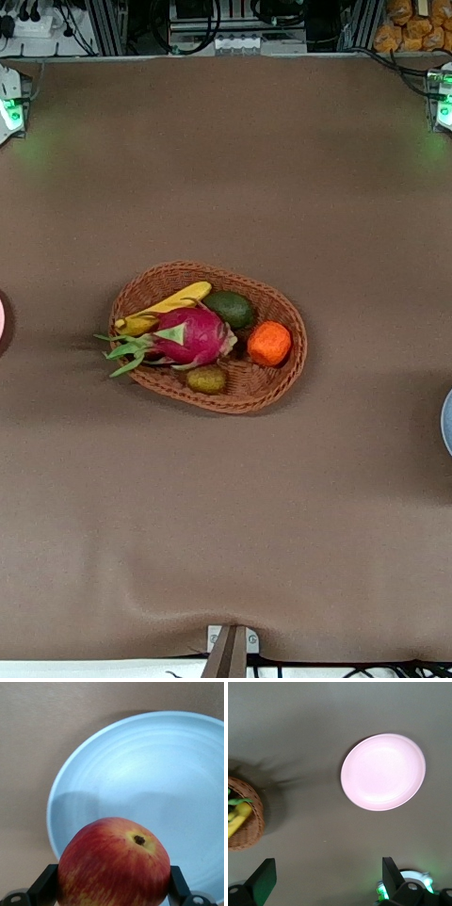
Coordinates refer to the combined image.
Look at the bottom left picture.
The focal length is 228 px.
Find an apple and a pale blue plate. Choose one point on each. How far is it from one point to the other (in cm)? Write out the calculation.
Apple: at (113, 877), depth: about 12.0 cm
Pale blue plate: at (184, 794), depth: about 19.9 cm
Difference across the image: about 7.3 cm
Depth difference = 19.9 - 12.0 = 7.9 cm
Total distance = sqrt(difference across the image^2 + depth difference^2) = sqrt(7.3^2 + 7.9^2) = 10.8 cm
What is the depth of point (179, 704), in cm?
17.7
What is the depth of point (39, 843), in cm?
23.5
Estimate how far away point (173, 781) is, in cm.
19.5
